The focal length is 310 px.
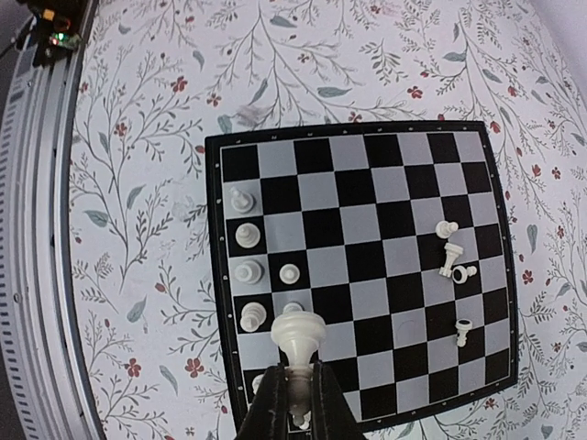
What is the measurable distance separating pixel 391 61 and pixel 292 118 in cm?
13.4

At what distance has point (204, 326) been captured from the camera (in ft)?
0.835

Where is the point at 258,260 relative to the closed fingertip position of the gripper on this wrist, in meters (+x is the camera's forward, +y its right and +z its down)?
(0.156, -0.031, -0.018)

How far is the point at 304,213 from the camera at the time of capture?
0.841 feet

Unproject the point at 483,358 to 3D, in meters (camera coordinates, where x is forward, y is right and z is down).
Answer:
(0.240, 0.180, 0.134)

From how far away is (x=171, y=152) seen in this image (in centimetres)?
27.9

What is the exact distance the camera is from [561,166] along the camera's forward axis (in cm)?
29.5

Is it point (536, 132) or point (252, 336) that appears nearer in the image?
point (252, 336)

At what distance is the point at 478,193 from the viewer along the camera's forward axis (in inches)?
10.46

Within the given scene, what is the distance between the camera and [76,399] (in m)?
0.234

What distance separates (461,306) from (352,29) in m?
0.314

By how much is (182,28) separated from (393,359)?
0.410 meters

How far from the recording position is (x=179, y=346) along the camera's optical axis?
25.0 centimetres

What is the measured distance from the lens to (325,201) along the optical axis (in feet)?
0.849

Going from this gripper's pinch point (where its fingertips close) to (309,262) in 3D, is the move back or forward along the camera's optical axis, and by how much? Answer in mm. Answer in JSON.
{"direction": "forward", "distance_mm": 157}

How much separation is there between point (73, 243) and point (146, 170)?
0.356 feet

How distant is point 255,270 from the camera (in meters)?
0.238

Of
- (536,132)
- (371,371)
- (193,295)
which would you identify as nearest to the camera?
(371,371)

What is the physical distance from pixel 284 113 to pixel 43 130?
0.289m

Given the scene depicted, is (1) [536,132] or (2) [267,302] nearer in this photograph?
(2) [267,302]

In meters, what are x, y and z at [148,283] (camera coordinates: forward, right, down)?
(0.258, -0.133, 0.060)

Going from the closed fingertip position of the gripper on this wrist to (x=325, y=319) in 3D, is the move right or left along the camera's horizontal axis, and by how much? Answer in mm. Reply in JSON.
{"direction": "right", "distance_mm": 23}

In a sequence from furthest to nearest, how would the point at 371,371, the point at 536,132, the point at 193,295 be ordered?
the point at 536,132, the point at 193,295, the point at 371,371

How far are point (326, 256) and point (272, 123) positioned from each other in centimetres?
13.4

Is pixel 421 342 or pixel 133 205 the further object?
pixel 133 205

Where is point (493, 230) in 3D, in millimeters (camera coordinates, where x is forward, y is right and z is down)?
(260, 192, 12)

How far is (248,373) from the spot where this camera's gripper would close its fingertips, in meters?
0.164
